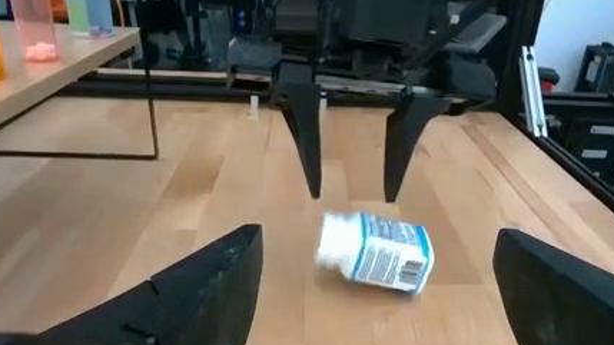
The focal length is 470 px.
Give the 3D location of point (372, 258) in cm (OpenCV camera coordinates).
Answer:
(4.6, 6.0, 32.2)

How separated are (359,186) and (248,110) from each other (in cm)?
25.3

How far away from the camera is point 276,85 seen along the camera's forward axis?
30.8cm

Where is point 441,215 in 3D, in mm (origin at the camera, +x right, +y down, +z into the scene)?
(130, 41, 438)

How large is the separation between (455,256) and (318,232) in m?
0.118

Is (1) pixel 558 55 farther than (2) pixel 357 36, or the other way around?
(1) pixel 558 55

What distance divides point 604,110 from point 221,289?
2.500ft

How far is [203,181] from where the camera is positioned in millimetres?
483

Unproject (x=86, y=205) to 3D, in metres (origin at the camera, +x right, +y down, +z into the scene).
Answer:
(-0.201, 0.030, 0.438)

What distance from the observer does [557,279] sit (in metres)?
0.076

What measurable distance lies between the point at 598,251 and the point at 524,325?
375mm

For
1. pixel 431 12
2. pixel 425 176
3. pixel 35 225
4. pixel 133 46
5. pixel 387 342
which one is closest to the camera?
pixel 431 12

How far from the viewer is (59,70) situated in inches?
12.68

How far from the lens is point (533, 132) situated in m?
0.635

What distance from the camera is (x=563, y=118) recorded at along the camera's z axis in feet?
2.241

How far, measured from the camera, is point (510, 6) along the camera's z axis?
70.4 cm

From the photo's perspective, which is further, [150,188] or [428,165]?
[428,165]

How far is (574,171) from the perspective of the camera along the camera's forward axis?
542 mm

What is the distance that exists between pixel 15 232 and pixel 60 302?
109 millimetres

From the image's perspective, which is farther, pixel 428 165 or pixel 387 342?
pixel 428 165

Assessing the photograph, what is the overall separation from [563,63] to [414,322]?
2504 millimetres

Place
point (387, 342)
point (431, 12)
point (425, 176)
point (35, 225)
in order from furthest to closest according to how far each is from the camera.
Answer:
point (425, 176)
point (35, 225)
point (387, 342)
point (431, 12)

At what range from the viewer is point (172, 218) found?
42.2 cm
